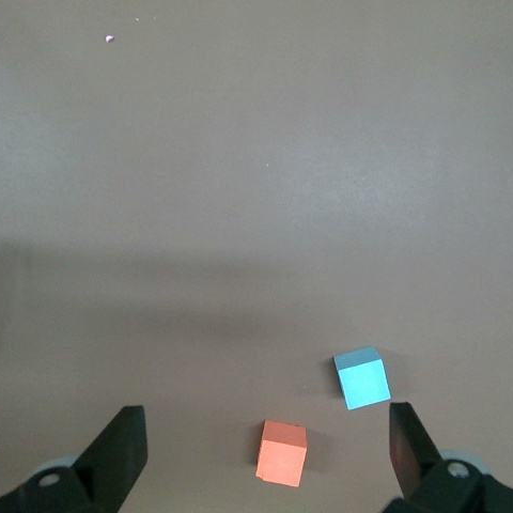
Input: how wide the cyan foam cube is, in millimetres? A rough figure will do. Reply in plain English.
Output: My estimate is 59 mm.
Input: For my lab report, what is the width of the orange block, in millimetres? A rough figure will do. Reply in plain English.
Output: Close to 62 mm.
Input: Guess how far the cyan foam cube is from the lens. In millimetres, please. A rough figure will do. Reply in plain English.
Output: Roughly 556 mm from the viewpoint.
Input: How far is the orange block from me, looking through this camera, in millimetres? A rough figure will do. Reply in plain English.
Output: Roughly 571 mm.
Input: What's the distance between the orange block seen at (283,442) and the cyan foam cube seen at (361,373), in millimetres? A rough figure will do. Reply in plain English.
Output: Roughly 147 mm in a straight line.
